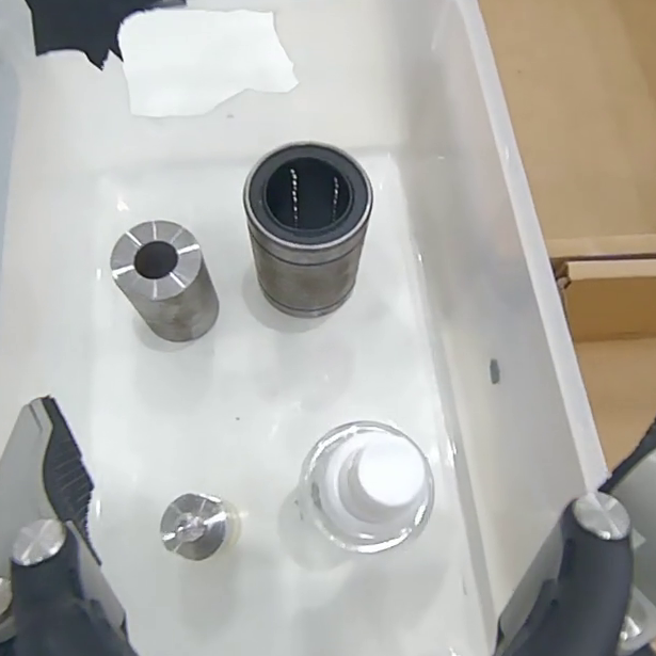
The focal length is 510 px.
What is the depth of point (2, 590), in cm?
8.2
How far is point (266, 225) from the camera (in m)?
0.200
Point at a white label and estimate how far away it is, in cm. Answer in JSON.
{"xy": [207, 62], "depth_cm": 22.7}
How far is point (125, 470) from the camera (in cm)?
23.7
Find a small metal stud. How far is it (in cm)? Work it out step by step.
Location: (193, 524)
Endpoints: (193, 560), (205, 495)
Size in pixels = √((205 - 193)² + (560 - 495)²) = 66 px
Physical size ≈ 2.3 cm
Depth = focal length · physical size / size in pixels = 510 · 2.3 / 66 = 17.8 cm
